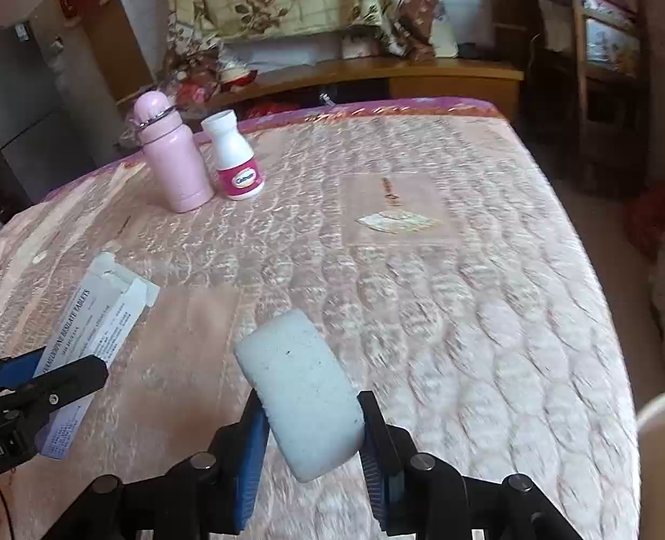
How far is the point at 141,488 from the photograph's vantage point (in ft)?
0.186

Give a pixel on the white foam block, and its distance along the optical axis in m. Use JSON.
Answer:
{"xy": [300, 394], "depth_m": 0.097}

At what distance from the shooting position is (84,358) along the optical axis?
0.129m

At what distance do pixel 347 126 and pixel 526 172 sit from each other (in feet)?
0.962

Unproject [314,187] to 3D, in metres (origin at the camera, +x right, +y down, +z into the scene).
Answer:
(-0.020, -0.096, 0.378)

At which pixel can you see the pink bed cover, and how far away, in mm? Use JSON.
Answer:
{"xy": [438, 308], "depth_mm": 226}

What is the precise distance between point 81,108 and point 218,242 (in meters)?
2.138

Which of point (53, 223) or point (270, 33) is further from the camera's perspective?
point (270, 33)

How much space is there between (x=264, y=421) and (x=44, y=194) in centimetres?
197.7

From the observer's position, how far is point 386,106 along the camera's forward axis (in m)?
0.569

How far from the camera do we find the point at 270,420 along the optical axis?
9.3 centimetres

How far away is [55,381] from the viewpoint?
10.7 centimetres

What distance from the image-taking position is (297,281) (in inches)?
10.60

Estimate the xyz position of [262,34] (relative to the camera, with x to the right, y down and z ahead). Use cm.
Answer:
(-29.0, -109.1, 121.7)

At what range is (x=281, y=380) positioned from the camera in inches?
3.93

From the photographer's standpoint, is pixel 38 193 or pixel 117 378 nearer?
pixel 117 378

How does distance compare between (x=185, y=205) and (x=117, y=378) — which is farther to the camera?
(x=185, y=205)

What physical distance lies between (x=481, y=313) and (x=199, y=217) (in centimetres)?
33.4

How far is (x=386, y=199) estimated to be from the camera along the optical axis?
33.4 cm
